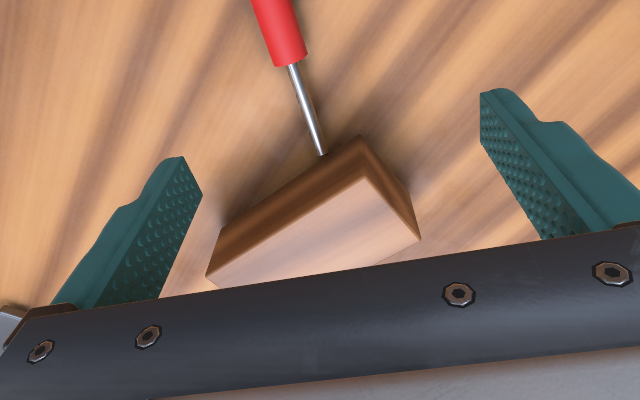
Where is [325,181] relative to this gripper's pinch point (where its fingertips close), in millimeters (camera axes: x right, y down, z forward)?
(0, 9, 85)

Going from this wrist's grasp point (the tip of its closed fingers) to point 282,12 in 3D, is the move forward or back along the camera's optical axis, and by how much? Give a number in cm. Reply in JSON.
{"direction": "forward", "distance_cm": 4.2}

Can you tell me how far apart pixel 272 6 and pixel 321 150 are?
85 mm

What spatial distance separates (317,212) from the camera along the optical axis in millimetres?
226

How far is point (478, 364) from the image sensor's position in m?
0.050

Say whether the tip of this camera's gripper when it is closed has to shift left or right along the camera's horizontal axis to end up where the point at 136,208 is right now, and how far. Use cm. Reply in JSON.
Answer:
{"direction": "left", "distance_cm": 6.2}

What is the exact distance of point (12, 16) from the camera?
0.214 m

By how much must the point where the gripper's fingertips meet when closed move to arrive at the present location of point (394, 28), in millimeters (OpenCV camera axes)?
(37, -73, 62)

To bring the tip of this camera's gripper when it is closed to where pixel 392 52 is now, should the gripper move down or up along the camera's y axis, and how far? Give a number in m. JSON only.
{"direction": "up", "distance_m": 0.062}

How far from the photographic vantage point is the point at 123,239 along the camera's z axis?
116 millimetres

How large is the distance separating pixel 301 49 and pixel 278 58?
0.013 meters

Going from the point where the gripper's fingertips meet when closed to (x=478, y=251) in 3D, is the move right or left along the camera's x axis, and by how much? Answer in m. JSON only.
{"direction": "right", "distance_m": 0.022}

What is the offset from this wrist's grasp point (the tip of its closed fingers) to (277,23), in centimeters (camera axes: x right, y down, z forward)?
(-2.4, -6.7, 4.4)

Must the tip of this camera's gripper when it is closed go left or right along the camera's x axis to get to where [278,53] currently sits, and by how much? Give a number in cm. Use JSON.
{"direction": "left", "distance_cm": 2.5}

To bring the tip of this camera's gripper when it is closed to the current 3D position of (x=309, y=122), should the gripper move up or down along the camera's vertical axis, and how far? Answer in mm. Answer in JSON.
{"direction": "up", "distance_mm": 26}

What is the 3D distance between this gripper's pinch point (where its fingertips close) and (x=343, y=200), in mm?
72

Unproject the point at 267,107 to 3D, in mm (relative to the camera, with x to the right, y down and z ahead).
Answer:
(-32, -56, 242)

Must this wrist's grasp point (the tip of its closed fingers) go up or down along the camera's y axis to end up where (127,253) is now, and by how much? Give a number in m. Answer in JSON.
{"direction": "down", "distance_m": 0.035}

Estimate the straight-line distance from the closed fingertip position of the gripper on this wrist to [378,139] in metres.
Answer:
0.109
